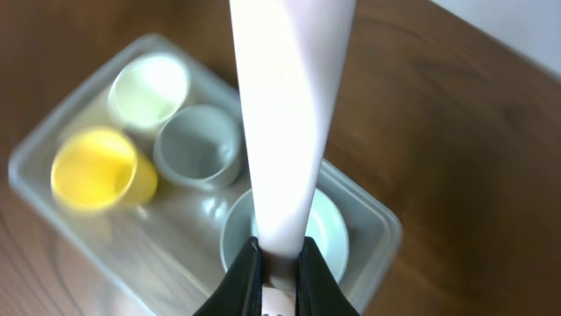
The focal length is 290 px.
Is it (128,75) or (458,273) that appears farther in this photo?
(458,273)

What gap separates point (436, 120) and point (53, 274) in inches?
19.51

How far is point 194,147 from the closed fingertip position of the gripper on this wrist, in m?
0.24

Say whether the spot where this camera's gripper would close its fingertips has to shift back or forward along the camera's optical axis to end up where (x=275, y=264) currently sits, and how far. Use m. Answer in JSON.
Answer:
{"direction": "back", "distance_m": 0.018}

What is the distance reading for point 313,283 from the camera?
63mm

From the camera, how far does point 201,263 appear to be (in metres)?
0.32

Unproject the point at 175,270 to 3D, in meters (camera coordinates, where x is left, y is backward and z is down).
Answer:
(0.115, -0.318, 0.128)

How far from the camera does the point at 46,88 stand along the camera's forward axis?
36.7cm

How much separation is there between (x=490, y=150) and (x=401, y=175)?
0.12m

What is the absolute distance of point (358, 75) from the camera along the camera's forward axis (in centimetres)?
38.3

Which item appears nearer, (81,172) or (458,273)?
(81,172)

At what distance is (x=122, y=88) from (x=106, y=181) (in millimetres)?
92

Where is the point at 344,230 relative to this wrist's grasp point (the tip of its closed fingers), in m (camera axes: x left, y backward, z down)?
(-0.063, -0.173, 0.034)

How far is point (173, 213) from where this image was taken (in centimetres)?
33.3

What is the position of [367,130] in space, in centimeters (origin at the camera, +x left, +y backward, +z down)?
(-11.5, -36.5, -3.4)

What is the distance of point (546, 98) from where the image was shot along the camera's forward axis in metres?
0.38

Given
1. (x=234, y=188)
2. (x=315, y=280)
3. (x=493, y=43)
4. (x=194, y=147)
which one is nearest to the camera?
(x=315, y=280)

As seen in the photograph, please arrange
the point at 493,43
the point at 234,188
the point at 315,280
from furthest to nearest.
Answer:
1. the point at 493,43
2. the point at 234,188
3. the point at 315,280

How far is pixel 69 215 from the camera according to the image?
32.9 cm

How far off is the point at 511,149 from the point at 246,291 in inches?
17.10

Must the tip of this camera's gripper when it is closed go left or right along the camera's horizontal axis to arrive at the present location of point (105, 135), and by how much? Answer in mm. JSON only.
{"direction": "left", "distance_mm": 164}

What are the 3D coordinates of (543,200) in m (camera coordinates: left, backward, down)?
(-0.330, -0.350, 0.054)

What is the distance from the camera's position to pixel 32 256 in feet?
1.04

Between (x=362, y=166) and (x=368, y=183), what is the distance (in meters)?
0.02

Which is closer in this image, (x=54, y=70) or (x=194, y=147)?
(x=194, y=147)

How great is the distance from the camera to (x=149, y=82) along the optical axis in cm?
28.3

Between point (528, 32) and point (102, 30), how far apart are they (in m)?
0.56
